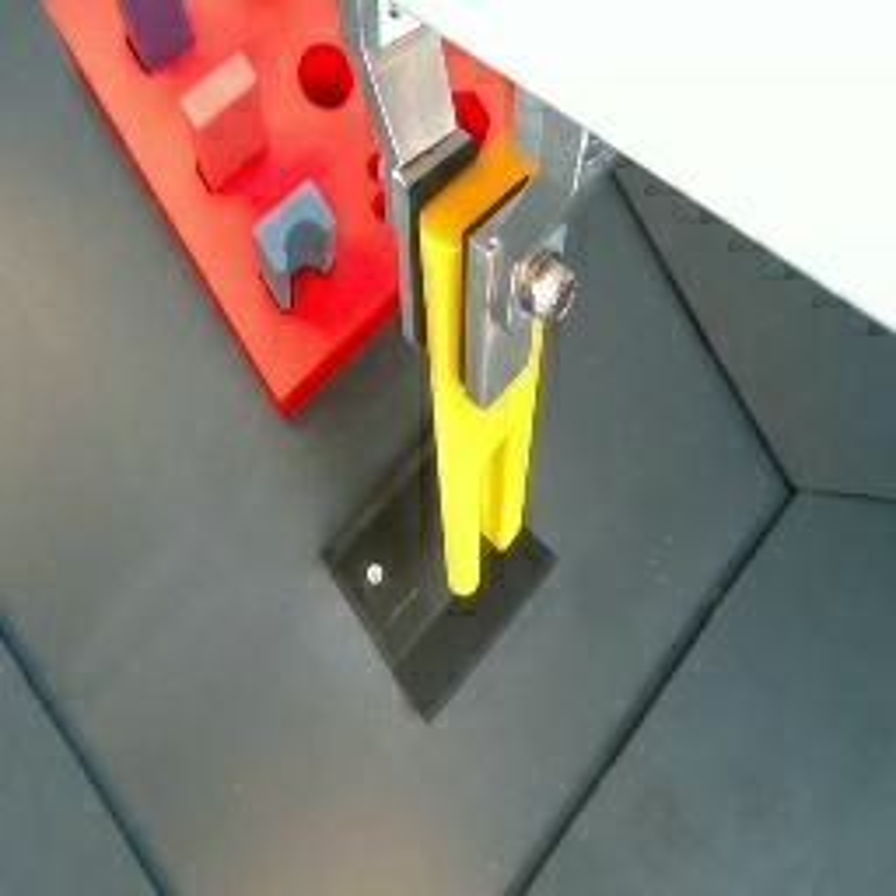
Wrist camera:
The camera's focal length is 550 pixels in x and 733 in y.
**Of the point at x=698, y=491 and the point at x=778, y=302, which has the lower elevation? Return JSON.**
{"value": "point at x=698, y=491"}

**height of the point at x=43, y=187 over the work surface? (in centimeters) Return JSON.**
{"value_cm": 0.0}

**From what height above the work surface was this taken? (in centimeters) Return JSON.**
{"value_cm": 38.7}

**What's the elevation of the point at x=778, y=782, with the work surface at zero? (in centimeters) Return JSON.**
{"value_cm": 6.8}

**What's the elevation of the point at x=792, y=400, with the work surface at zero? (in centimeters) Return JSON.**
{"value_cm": 3.1}

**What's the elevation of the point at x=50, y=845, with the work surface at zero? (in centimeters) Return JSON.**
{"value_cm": 2.7}

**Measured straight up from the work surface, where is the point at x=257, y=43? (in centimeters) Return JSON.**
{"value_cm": 4.9}

